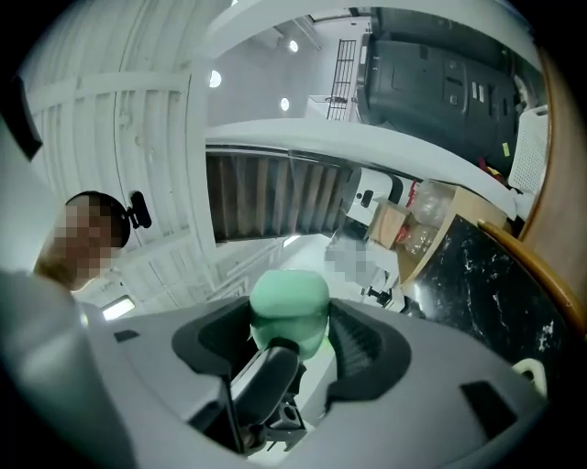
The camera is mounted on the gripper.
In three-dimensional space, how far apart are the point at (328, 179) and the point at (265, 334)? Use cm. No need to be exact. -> My estimate is 231 centimeters.
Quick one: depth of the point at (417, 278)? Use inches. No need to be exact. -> 14 inches from the camera.
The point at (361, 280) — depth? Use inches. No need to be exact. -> About 61 inches.
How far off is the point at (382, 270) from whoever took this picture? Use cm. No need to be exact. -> 119 centimeters, roughly.
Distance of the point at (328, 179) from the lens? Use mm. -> Its depth is about 2131 millimeters.
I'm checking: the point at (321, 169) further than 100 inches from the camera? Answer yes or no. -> no
